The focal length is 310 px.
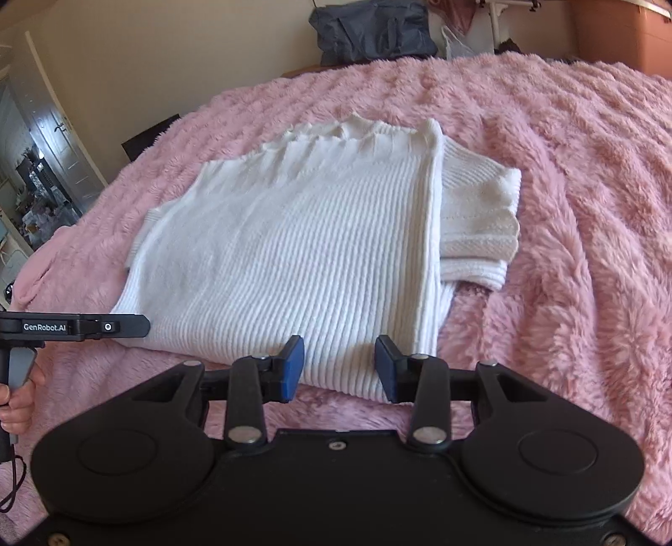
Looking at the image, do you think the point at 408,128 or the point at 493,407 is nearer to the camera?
the point at 493,407

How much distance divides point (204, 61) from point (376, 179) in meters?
1.854

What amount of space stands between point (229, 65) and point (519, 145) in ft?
5.906

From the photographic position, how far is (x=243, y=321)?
0.192m

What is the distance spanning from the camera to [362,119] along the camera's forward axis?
36.1 cm

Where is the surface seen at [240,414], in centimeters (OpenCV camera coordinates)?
(-2.2, 3.2, 6.3)

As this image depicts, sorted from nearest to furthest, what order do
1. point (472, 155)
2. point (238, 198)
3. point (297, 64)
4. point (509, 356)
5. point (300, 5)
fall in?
point (509, 356) < point (472, 155) < point (238, 198) < point (300, 5) < point (297, 64)

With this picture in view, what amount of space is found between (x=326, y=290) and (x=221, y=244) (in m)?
0.109

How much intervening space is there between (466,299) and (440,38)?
1449 millimetres

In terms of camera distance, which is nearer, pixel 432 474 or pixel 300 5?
pixel 432 474

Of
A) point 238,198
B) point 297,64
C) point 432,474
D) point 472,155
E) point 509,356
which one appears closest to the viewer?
point 432,474

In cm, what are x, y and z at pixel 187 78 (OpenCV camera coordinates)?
(-93.7, -121.2, 151.5)

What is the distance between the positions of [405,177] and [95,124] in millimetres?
2822

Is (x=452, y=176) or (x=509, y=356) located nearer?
(x=509, y=356)

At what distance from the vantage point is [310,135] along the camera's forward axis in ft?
1.271

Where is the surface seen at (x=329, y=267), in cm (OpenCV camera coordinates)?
(-0.5, -0.3, 20.4)

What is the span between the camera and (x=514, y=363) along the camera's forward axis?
141 millimetres

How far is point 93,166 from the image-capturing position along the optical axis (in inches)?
76.84

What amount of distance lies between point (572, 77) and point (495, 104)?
1.135ft

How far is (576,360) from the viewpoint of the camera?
0.127 meters

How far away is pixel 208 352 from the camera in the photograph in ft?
0.629

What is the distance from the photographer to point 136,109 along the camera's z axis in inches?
66.43

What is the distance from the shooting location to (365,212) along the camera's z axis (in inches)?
9.02
